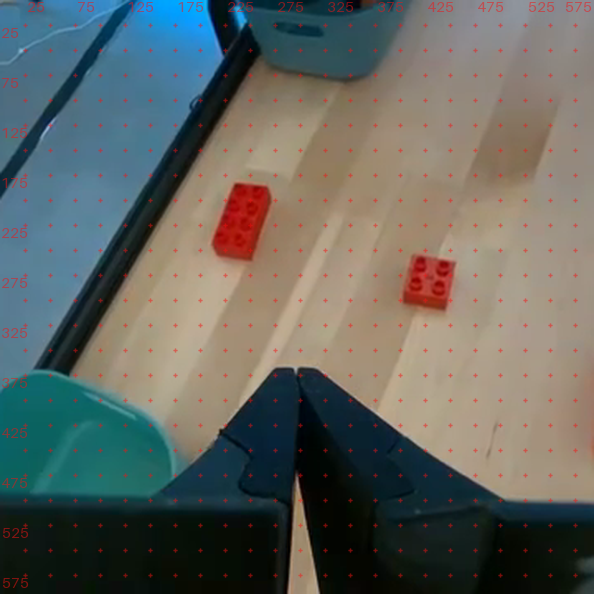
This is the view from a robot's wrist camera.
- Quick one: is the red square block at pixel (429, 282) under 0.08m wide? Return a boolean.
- True
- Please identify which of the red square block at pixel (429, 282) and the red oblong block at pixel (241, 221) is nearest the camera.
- The red square block.
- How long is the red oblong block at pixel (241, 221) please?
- Approximately 0.069m.
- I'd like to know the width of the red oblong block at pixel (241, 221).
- Approximately 0.037m.
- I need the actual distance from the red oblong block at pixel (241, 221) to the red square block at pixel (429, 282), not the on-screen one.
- Approximately 0.160m.
